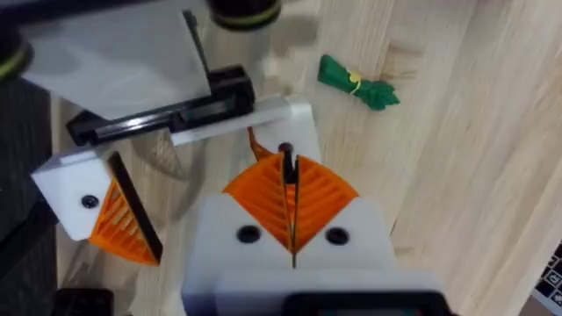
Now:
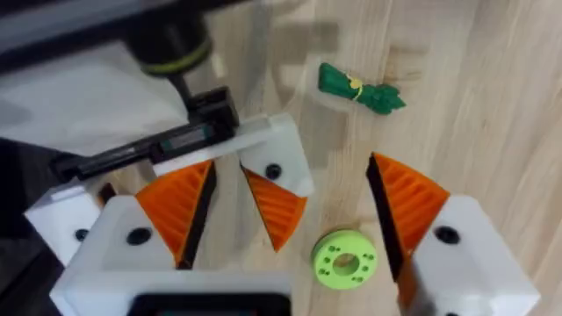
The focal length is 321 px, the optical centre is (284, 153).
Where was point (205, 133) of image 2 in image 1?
[226, 106]
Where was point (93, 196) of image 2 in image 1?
[104, 162]
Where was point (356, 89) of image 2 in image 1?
[355, 84]
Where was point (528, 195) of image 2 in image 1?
[501, 197]
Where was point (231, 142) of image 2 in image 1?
[250, 117]
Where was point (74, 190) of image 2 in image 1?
[85, 154]
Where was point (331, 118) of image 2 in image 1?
[327, 109]
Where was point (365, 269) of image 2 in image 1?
hidden
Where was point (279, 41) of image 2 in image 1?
[284, 29]
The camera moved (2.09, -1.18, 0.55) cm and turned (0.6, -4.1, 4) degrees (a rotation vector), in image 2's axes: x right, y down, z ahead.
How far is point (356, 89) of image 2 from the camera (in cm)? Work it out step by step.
Same point in image 1: (355, 84)
Lens distortion: small
With the camera's turn undone = (355, 84) rotated by (-0.6, 4.1, -4) degrees = (374, 81)
Parallax in x = 374 - 356 = 18 px
Pixels from centre = 374 - 284 = 90 px
Depth = (focal length * move right - pixels from centre * move ahead) / parallax = (321 * 2.09 - 90 * 0.55) / 18 = (670.89 - 49.5) / 18 = 621.39 / 18 = 34.5 cm
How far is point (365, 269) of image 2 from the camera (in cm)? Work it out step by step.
Same point in image 1: hidden, so can't triangulate
Depth by eye ≈ 44.4 cm
